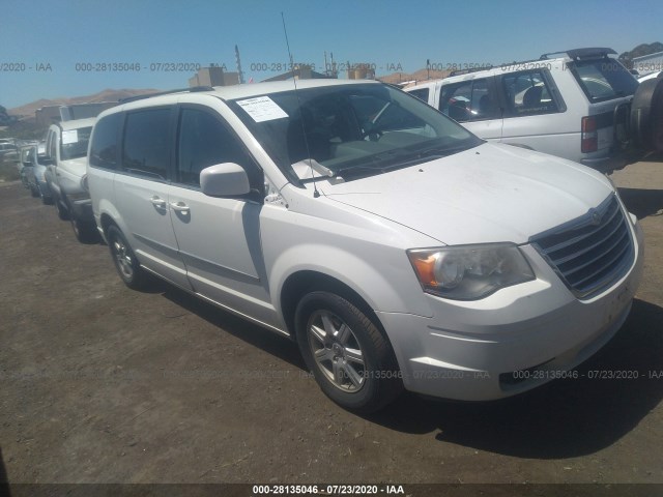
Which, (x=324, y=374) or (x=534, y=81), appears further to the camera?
(x=534, y=81)

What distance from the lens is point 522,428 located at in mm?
2648

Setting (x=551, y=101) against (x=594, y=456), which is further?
(x=551, y=101)

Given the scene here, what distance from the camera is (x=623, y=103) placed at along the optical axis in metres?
6.00

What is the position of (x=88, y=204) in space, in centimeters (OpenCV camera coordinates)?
(-375, -68, 764)

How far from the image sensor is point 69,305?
5383 millimetres

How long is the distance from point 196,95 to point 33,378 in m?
2.55

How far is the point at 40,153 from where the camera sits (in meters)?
13.0

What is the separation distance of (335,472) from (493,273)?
1284mm

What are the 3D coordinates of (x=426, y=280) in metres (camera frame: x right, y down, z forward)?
(0.44, 0.15, 2.29)

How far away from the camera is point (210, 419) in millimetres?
3096

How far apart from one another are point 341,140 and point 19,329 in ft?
12.5

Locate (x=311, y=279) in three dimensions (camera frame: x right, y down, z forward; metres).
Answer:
(-0.12, 0.17, 2.84)

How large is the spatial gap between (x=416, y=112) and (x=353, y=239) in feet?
6.16

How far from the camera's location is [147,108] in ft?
14.3

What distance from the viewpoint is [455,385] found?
237cm

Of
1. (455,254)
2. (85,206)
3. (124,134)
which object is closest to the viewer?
(455,254)

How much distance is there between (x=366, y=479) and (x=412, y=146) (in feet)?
7.03

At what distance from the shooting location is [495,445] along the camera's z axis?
101 inches

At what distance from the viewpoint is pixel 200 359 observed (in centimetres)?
386

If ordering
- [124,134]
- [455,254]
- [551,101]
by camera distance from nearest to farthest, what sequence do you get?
[455,254] < [124,134] < [551,101]

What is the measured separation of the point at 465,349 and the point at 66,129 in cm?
915

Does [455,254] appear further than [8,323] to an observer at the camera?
No
